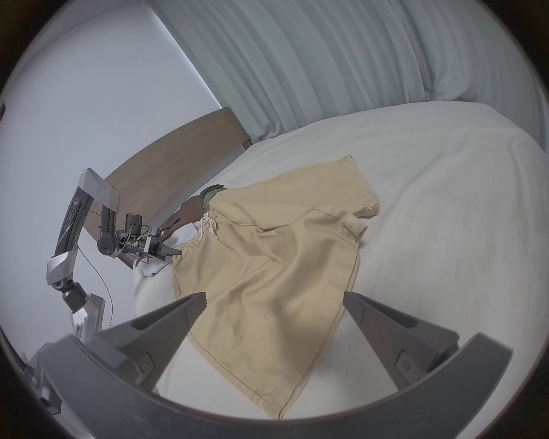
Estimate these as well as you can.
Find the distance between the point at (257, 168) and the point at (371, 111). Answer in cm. Approx. 80.1 centimetres.
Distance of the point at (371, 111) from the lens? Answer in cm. Approx. 68.1 centimetres.
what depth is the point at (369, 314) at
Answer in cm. Approx. 6.1 centimetres.
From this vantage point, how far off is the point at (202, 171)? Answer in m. Approx. 1.066 metres.
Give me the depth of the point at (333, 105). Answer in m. Approx. 0.848 metres.
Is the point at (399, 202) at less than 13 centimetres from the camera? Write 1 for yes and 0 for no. 0
